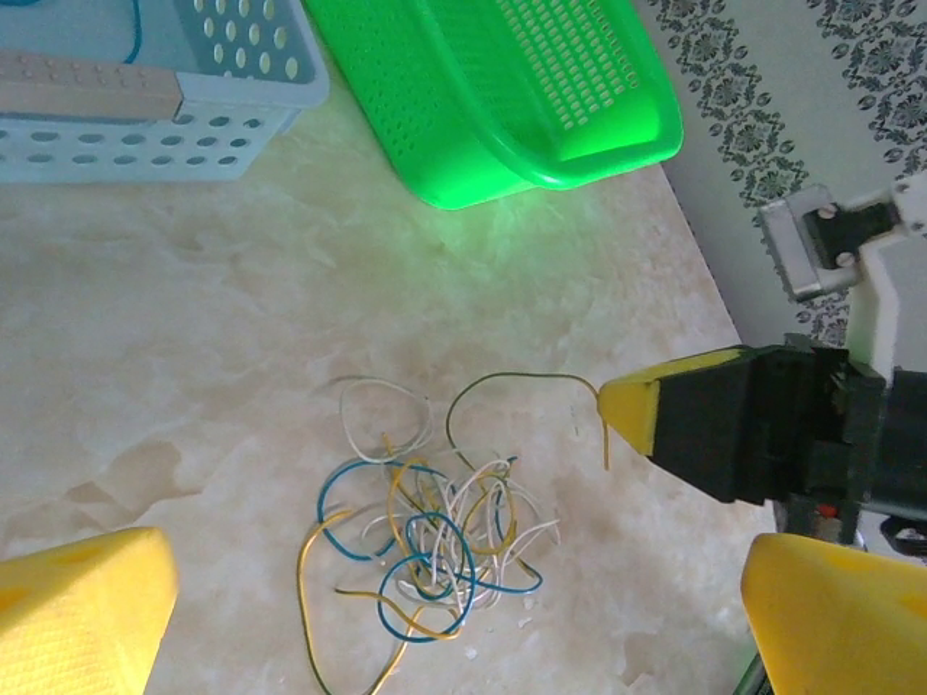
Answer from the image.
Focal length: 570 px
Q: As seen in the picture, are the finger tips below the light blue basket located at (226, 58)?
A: Yes.
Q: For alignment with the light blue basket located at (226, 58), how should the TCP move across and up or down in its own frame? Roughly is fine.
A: Left: 11 centimeters, up: 8 centimeters.
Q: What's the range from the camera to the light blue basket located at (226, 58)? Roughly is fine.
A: Approximately 27 centimeters.
